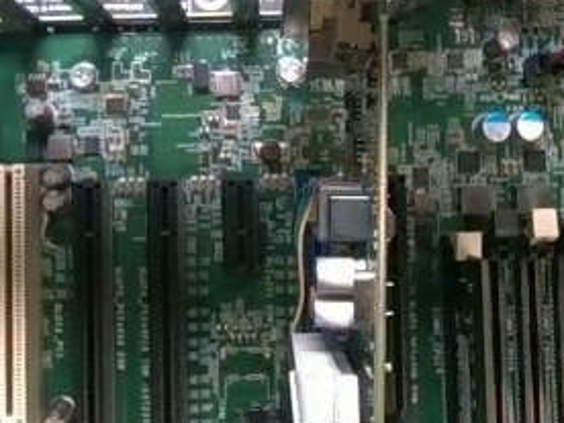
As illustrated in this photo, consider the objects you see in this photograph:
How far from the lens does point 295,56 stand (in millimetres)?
225

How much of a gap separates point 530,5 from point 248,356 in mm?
127

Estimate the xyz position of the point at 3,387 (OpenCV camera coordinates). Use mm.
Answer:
(-73, 46, 214)

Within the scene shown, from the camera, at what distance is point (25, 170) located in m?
0.212

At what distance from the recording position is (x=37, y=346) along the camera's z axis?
222 mm

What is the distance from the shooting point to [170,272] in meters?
0.225

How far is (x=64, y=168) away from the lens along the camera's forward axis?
0.222 metres

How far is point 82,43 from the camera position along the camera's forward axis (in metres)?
0.225

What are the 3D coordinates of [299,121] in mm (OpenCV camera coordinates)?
(5, -26, 226)

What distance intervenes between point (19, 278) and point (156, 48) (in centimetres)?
7.4

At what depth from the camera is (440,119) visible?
22.7 cm

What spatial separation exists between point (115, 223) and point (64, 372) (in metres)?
0.043

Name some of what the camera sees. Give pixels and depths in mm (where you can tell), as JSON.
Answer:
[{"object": "gpu", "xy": [366, 307]}, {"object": "green motherboard", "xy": [219, 162], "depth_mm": 226}]

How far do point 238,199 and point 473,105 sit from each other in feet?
0.236

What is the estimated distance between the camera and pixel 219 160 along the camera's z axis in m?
0.226
